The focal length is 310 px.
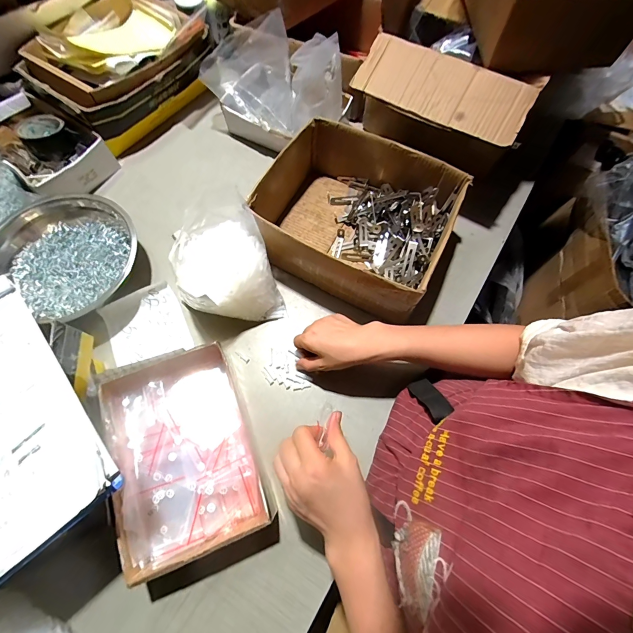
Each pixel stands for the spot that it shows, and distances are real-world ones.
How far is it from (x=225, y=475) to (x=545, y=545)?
1.163 ft

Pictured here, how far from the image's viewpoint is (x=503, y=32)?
55.7 cm

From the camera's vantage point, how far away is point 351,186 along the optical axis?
65.1 cm

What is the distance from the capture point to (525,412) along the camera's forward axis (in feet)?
0.810

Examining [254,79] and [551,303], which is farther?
[551,303]

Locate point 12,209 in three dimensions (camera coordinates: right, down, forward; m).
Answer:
(-0.569, -0.200, 0.584)

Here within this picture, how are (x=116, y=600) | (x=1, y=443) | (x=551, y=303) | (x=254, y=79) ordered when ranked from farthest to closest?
1. (x=551, y=303)
2. (x=254, y=79)
3. (x=116, y=600)
4. (x=1, y=443)

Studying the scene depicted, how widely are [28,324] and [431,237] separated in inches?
24.23

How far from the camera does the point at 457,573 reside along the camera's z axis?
217mm

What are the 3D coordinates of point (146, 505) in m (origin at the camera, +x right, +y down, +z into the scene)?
(-0.224, 0.250, 0.412)

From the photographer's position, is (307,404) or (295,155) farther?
(295,155)

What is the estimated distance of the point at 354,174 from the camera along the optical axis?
0.636m

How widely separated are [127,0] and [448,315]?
968 millimetres

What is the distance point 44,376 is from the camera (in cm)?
34.9

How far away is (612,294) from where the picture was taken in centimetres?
64.2

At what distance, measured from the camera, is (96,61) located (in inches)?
23.89

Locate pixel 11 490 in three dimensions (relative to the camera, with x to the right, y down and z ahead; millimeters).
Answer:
(-304, 174, 311)

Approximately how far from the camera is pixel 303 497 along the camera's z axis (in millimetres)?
329

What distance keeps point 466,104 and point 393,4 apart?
12.66 inches

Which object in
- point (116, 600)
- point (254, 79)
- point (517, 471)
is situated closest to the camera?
point (517, 471)

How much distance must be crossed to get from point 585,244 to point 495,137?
43.0 cm

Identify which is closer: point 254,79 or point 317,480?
point 317,480

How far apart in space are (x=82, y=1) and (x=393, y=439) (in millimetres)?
1023
